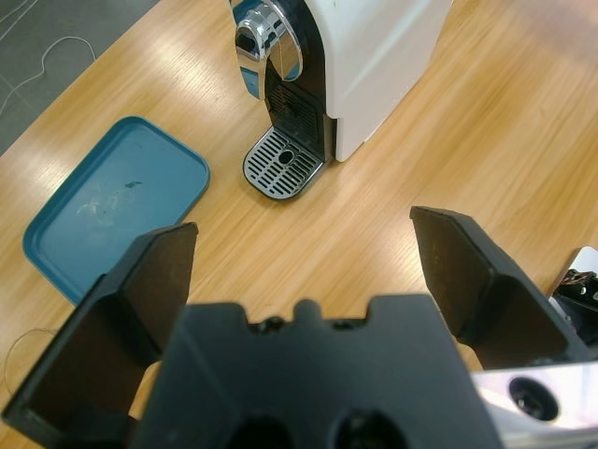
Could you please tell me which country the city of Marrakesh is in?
Morocco

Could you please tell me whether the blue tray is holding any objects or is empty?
The blue tray is empty.

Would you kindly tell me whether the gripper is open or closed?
The gripper is open.

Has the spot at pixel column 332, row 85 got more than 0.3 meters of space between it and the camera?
no

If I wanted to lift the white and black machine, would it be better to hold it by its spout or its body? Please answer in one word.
Body

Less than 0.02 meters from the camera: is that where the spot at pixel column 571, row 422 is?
no

